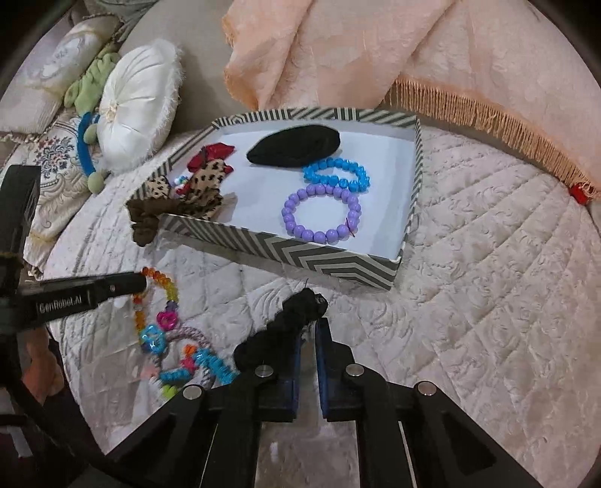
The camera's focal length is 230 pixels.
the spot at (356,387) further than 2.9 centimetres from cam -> yes
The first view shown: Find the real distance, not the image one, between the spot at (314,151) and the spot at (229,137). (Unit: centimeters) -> 22.1 centimetres
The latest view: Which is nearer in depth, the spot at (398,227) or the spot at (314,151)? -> the spot at (398,227)
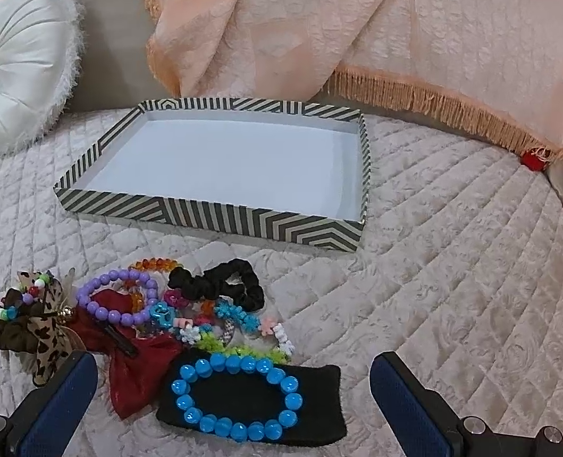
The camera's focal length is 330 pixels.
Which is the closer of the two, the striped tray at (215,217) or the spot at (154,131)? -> the striped tray at (215,217)
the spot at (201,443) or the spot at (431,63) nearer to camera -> the spot at (201,443)
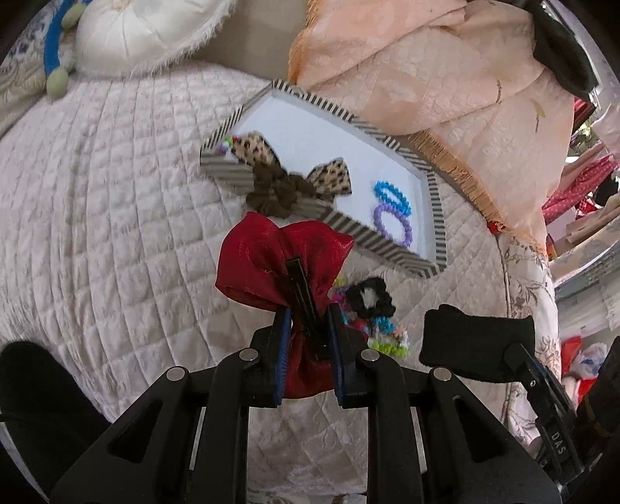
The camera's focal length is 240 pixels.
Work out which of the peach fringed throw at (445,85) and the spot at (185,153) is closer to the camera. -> the spot at (185,153)
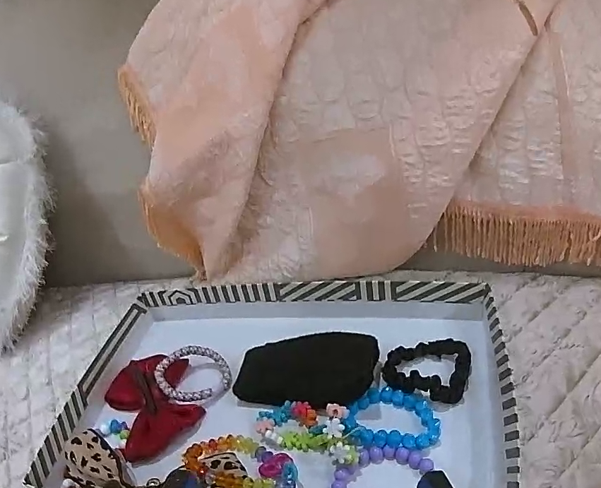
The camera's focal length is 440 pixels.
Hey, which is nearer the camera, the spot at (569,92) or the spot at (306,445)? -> the spot at (306,445)
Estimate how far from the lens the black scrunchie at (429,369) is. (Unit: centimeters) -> 30.9 centimetres
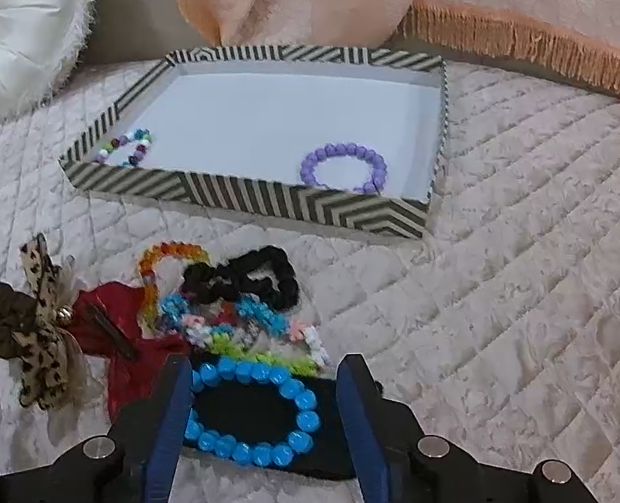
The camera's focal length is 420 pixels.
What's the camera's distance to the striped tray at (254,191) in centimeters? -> 29.5 centimetres
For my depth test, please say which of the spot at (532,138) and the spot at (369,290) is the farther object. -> the spot at (532,138)
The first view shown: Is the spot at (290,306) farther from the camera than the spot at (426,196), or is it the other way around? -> the spot at (426,196)
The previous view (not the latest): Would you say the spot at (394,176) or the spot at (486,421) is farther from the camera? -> the spot at (394,176)
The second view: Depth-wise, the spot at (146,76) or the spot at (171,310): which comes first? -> the spot at (171,310)
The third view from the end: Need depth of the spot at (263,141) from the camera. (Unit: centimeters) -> 24.9 centimetres
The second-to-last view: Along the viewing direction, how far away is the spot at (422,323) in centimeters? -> 35.5 centimetres
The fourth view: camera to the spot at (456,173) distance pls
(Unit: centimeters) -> 35.2 centimetres
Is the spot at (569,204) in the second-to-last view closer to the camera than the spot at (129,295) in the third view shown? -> no
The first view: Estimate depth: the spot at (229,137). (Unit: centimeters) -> 34.5 centimetres
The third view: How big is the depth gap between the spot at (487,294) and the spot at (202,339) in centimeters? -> 20.0 centimetres
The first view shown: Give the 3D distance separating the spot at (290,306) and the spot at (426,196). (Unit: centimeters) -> 16.3 centimetres
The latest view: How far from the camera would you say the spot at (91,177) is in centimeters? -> 34.4 centimetres
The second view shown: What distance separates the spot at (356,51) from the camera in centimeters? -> 42.2 centimetres
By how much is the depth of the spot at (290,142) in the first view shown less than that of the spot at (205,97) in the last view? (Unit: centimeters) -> 21.7 centimetres
